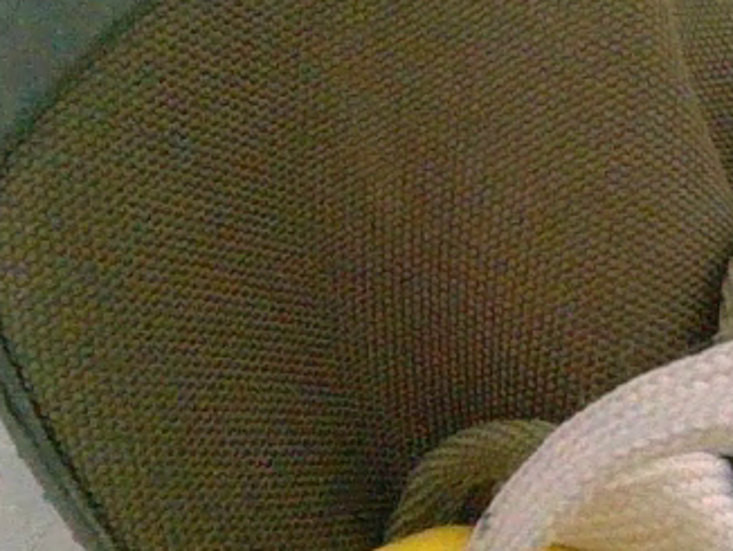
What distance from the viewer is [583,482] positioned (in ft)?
0.202

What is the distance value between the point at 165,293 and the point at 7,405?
0.017 m

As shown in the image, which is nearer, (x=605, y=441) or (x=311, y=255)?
(x=605, y=441)

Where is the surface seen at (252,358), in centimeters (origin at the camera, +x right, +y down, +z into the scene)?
(-1.0, 0.8, 8.3)

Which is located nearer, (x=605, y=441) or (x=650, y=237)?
(x=605, y=441)

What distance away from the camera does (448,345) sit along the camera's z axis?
86 millimetres

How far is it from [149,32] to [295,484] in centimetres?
4.3

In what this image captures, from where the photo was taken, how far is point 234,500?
0.272ft

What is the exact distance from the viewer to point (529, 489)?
0.064 meters

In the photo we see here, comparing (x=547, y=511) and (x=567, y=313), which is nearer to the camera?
(x=547, y=511)

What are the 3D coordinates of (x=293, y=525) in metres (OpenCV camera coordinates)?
(-0.007, 0.023, 0.084)

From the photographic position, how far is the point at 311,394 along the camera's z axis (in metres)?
0.084

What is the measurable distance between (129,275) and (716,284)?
0.056 m

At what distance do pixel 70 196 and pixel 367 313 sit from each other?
28mm

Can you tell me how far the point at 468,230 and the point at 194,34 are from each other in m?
0.031

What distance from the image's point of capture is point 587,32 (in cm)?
8.7

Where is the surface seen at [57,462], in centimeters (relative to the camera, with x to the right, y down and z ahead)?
(-2.7, 1.6, 8.2)

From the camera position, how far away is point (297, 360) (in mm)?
84

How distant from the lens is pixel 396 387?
8.6 cm

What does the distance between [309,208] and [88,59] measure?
0.023 meters

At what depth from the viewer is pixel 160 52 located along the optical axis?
0.261 ft
